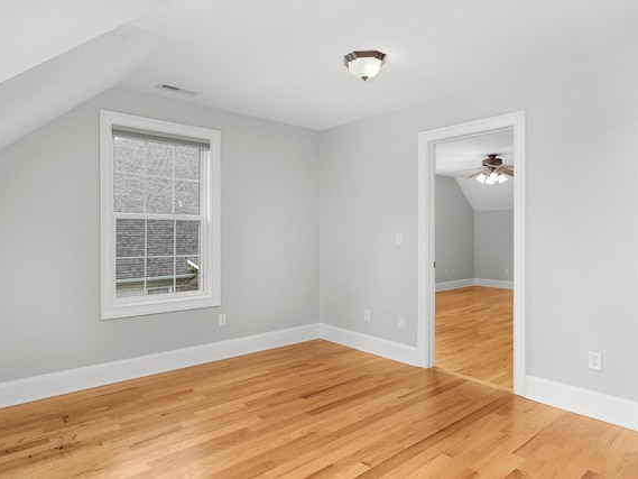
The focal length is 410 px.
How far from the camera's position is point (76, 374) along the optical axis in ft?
10.9

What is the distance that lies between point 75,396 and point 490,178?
708 cm

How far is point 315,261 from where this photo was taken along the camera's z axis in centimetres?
504

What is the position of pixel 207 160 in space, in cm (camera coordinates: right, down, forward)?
(-112, -79, 413)

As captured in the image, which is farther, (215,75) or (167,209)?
(167,209)

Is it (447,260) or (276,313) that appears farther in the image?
(447,260)

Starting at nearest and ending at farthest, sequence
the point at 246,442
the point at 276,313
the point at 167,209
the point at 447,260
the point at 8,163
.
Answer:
the point at 246,442 < the point at 8,163 < the point at 167,209 < the point at 276,313 < the point at 447,260

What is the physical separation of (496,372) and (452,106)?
2.47 meters

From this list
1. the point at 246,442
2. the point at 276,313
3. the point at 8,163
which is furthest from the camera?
the point at 276,313

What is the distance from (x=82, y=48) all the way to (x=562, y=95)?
3.23m

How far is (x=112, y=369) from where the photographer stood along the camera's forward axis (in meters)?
3.50

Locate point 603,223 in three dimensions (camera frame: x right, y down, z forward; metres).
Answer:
(1.97, -0.11, 2.83)

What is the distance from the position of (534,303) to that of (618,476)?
4.17ft

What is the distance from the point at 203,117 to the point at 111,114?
0.86 m

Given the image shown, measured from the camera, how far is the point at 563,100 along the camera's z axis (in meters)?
3.02

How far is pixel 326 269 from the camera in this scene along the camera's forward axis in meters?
4.99

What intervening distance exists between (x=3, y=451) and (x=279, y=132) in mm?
3615

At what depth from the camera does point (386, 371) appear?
3821 mm

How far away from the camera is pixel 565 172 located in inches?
118

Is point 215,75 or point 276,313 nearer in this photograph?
point 215,75

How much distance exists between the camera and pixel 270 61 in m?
2.99

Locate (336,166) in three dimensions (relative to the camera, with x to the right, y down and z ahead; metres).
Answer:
(0.21, -0.86, 4.84)

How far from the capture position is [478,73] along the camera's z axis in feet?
10.5
